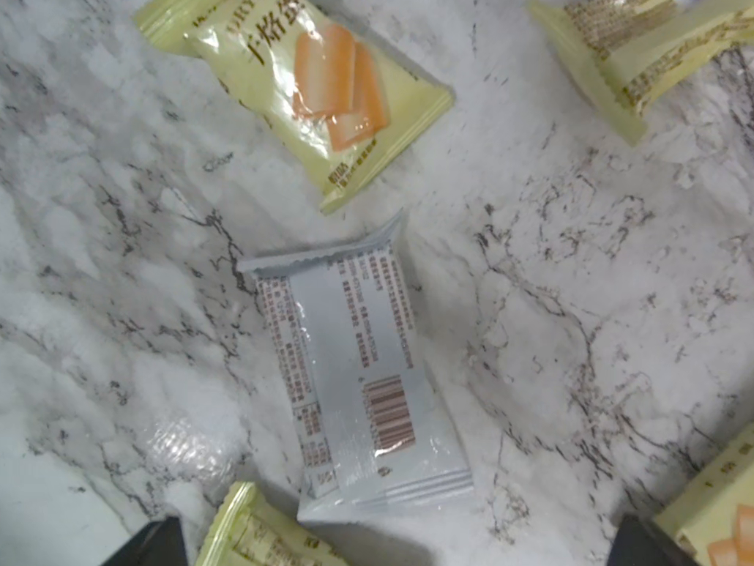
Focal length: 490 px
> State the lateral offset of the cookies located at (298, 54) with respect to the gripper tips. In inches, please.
Probably 1.0 inches to the left.
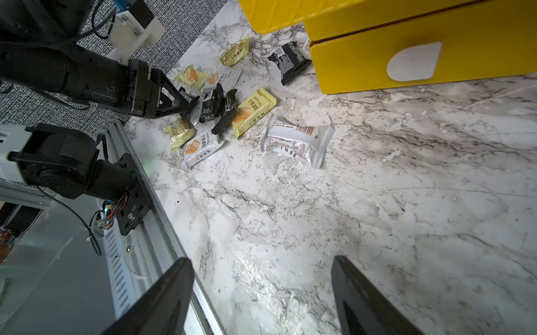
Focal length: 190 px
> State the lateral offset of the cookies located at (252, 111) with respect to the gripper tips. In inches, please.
Probably 0.6 inches to the left.
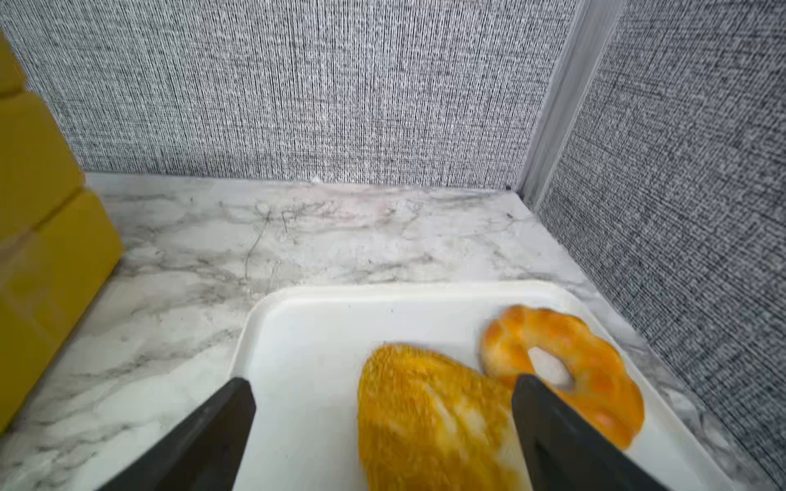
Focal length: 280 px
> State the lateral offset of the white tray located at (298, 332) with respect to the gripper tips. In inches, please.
Probably 2.9 inches to the left.
